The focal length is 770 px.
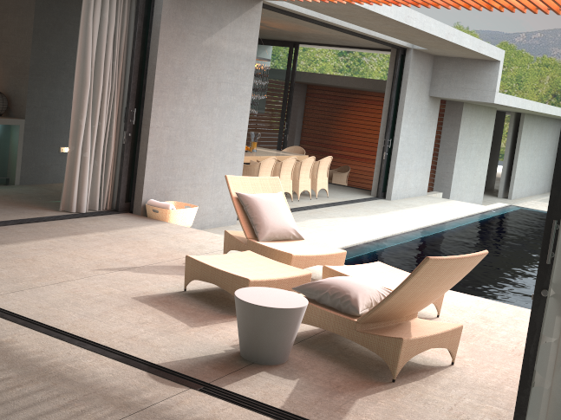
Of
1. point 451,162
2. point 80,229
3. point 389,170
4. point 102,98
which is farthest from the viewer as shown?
point 451,162

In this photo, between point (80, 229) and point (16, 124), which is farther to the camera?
point (16, 124)

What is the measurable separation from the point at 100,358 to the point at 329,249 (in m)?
3.18

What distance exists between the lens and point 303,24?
13753 millimetres

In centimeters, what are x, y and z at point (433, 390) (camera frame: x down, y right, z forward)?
(110, 93, 474)

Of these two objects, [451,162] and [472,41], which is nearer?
[472,41]

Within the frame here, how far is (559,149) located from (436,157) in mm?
17544

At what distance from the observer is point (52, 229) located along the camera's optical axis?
312 inches

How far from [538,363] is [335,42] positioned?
14.7m

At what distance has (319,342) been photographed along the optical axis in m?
5.39

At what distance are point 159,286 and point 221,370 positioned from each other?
71.9 inches

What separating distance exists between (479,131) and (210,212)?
1289 centimetres

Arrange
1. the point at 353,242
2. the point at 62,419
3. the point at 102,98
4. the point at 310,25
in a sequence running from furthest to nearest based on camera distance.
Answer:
the point at 310,25 → the point at 353,242 → the point at 102,98 → the point at 62,419

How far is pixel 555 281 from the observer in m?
3.05

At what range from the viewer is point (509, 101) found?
58.4 ft

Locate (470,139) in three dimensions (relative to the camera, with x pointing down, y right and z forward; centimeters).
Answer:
(-192, 517, 2086)

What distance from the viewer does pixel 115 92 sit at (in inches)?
358

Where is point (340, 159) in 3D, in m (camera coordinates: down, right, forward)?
(-1.45, 1.72, 22.03)

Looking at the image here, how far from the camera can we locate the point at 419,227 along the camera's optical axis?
13.3 m

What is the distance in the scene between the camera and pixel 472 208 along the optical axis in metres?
17.0

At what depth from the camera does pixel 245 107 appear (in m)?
11.0

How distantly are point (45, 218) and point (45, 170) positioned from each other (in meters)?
2.58

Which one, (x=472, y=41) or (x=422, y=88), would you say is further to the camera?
(x=422, y=88)
